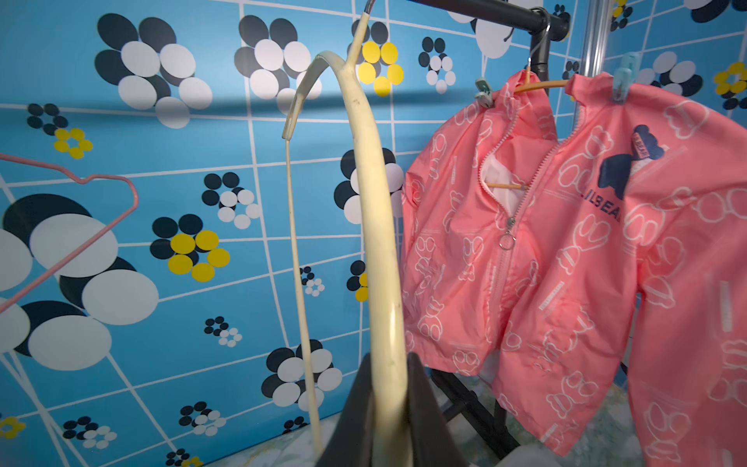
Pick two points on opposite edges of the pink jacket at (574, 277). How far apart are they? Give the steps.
Physical size ≈ 43.8 cm
Edge pixels: (574, 76), (574, 443)
Size in the image = 443 - 76 = 367 px
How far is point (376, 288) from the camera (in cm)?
8.3
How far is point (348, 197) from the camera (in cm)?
52.7
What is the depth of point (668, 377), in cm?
27.1
